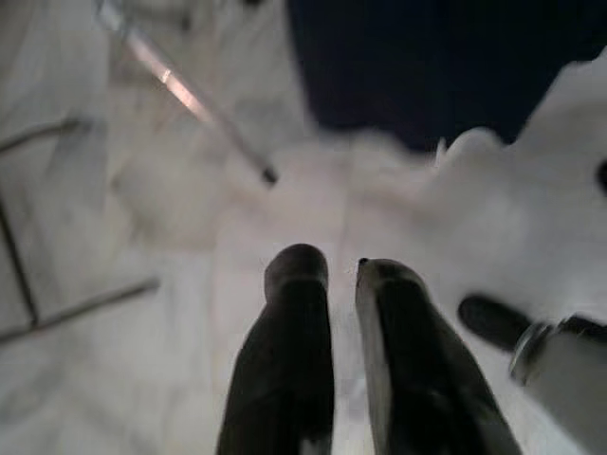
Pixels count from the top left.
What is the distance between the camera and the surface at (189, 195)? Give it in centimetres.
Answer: 83.9 centimetres
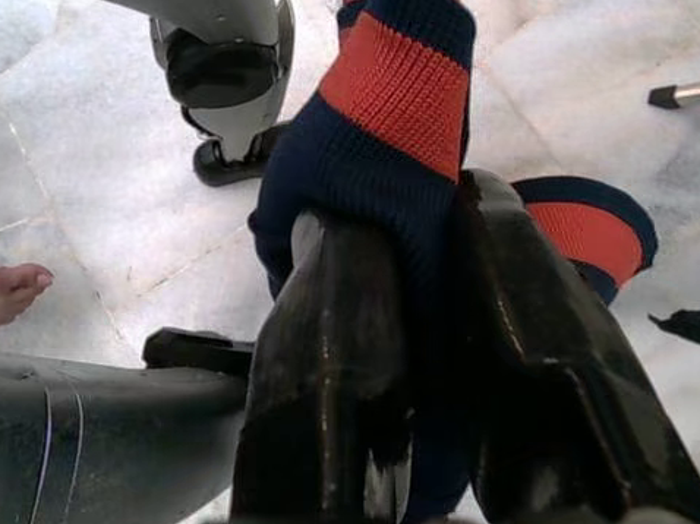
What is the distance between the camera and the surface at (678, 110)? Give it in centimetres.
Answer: 76.0 centimetres
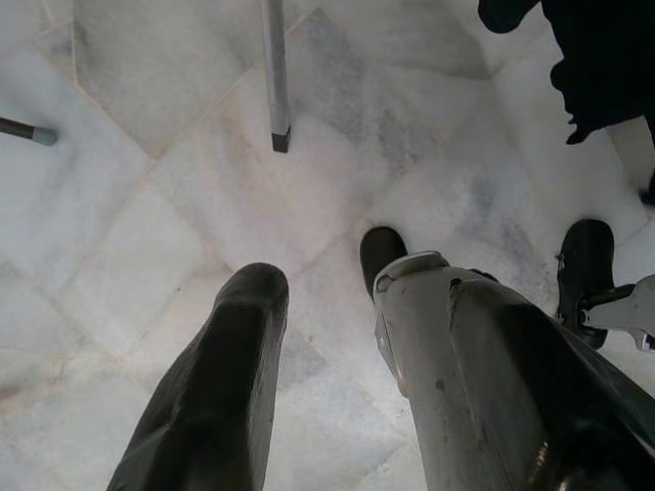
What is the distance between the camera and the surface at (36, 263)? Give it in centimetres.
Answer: 66.2 centimetres
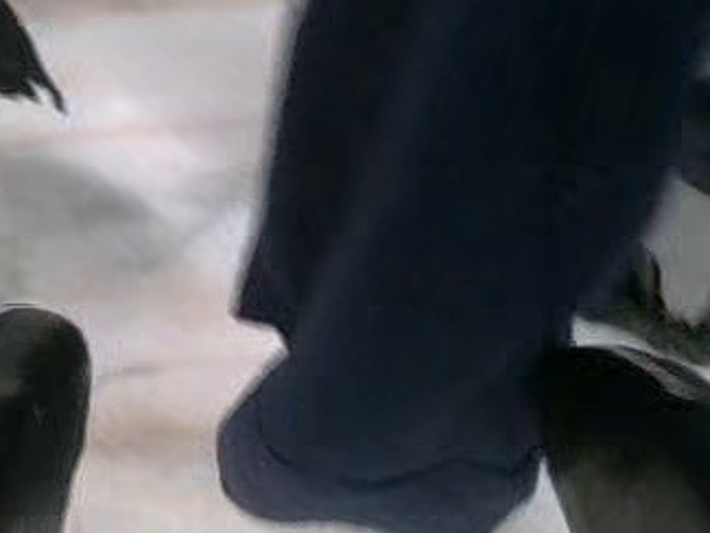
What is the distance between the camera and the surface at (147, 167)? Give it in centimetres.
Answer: 78.0 centimetres
